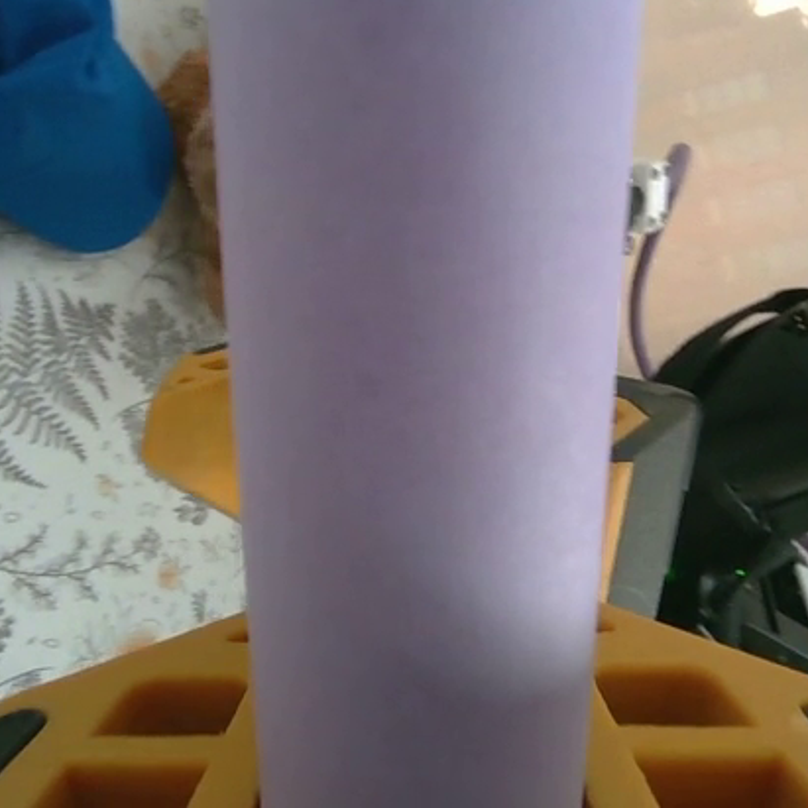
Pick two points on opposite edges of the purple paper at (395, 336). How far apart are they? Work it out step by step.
True span ≈ 2.5 cm
Endpoints: (232, 336), (616, 336)
Span in the image = 616 - 232 = 384 px
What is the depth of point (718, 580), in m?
0.268
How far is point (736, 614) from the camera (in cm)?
27.4
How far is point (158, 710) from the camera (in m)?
0.072
